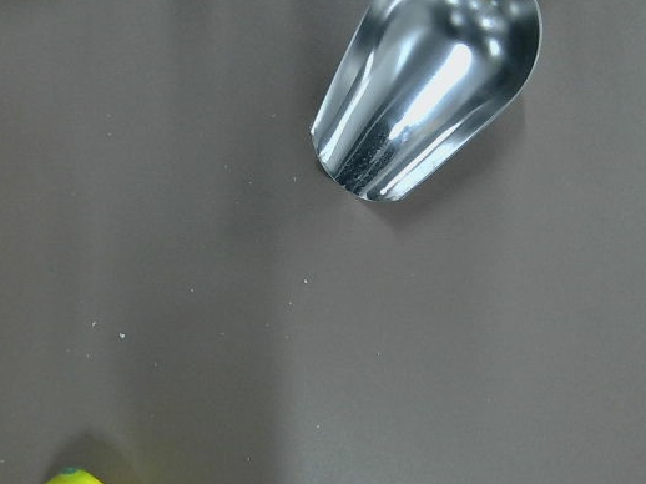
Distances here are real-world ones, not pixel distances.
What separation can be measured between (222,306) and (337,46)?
0.18m

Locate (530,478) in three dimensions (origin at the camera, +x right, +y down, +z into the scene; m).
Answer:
(0.122, 0.139, 0.343)

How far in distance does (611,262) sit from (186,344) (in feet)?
0.86

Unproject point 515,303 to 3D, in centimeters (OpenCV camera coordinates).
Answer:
(11.5, 3.7, 34.7)

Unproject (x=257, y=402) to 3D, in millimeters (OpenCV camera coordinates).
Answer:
(-40, 97, 351)

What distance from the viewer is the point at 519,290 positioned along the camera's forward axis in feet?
1.14

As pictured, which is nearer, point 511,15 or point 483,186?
point 511,15

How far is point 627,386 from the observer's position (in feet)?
1.12

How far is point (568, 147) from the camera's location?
0.35 m

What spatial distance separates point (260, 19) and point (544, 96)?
18.3 centimetres

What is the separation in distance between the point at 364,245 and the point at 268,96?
0.363ft

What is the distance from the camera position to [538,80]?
13.86 inches

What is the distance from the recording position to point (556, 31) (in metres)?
0.35

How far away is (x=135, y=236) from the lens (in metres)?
0.36

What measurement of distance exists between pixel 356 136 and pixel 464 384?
0.16 metres

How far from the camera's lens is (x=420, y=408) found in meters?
0.35

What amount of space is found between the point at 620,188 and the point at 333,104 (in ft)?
0.59

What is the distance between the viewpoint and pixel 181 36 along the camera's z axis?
36.3 cm

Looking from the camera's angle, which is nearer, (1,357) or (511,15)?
(511,15)

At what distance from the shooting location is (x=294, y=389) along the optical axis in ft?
1.15

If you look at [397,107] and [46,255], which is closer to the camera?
[397,107]
